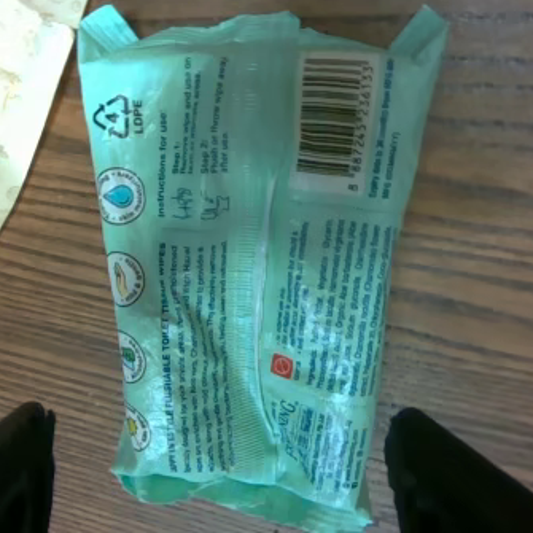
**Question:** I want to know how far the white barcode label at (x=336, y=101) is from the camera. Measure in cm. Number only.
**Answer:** 10.6

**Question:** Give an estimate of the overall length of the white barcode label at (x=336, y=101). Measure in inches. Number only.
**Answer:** 1.1

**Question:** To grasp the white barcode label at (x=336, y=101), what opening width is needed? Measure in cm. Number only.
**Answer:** 1.5

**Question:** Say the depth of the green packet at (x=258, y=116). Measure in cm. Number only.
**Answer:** 10.8

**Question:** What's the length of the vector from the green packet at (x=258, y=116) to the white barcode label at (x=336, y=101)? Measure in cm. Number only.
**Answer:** 1.6

